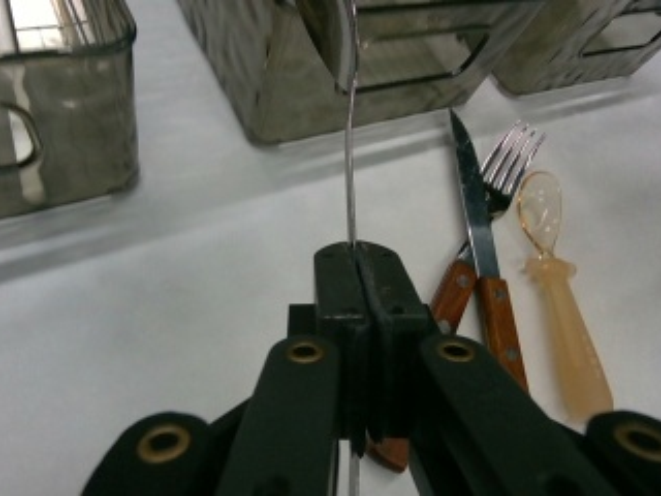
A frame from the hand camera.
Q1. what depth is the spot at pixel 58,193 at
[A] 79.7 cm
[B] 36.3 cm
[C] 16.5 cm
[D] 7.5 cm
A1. [C] 16.5 cm

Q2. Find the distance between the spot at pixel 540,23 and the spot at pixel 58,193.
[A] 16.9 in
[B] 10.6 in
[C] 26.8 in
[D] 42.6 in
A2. [B] 10.6 in

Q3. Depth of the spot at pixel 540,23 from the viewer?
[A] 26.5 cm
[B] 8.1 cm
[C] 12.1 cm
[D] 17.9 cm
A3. [A] 26.5 cm

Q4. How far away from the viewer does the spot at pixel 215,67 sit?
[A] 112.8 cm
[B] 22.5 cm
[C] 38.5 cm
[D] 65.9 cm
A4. [B] 22.5 cm

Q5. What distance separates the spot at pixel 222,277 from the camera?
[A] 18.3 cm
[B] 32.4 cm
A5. [A] 18.3 cm

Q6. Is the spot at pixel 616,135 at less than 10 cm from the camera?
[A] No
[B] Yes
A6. [A] No

